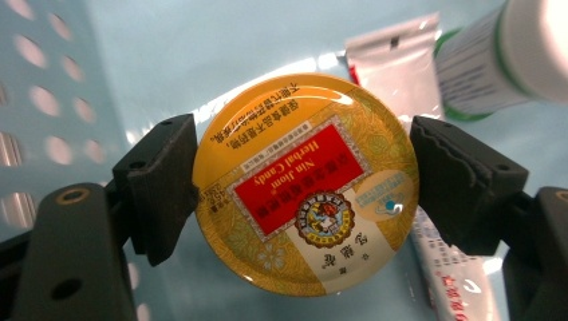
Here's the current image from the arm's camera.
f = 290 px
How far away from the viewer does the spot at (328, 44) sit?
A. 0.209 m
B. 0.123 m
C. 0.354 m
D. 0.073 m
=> B
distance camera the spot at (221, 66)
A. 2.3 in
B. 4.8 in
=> B
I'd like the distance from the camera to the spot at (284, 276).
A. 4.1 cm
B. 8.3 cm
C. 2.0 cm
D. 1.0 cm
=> B
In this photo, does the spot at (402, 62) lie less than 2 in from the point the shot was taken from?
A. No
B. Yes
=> A
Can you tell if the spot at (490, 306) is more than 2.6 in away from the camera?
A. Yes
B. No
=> A
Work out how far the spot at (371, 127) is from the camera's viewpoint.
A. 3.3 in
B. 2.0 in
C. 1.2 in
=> A
